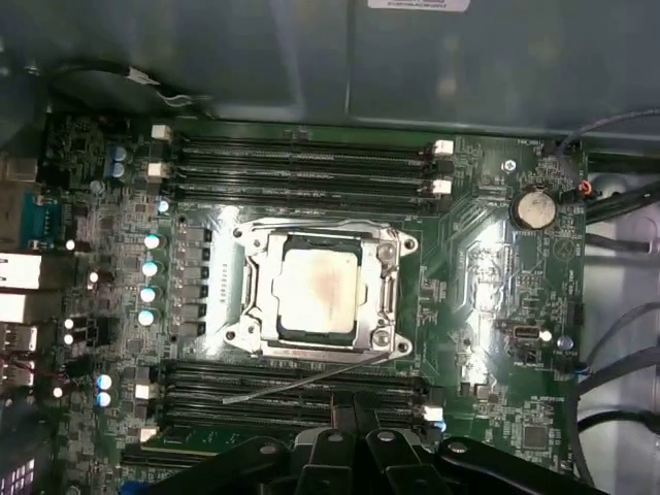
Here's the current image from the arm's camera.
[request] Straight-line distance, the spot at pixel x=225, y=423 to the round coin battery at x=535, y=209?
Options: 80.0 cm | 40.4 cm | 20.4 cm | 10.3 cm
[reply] 20.4 cm
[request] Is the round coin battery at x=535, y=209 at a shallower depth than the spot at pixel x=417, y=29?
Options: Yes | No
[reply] No
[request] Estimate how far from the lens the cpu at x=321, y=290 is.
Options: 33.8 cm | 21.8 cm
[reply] 21.8 cm
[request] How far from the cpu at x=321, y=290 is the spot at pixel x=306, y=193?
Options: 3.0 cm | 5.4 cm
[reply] 5.4 cm
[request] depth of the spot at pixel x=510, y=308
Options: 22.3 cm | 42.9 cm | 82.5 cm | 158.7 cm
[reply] 22.3 cm
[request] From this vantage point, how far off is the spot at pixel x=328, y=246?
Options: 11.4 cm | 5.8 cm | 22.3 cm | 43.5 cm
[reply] 22.3 cm
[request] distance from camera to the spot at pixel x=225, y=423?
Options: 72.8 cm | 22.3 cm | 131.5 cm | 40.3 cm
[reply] 22.3 cm
